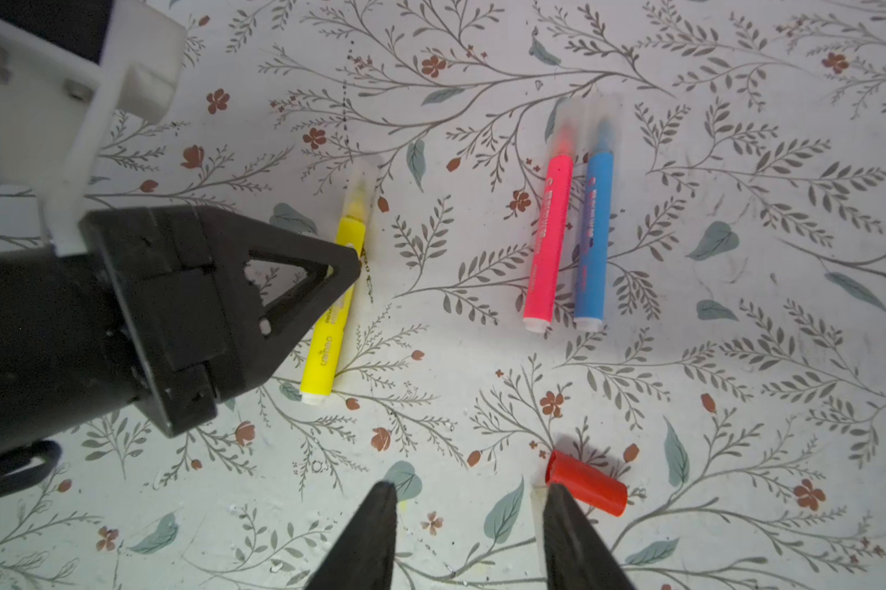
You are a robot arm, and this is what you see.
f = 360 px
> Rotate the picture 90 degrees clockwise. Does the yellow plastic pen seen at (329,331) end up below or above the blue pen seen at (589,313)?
above
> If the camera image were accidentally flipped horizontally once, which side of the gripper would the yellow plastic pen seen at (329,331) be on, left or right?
right
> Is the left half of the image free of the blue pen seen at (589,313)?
yes
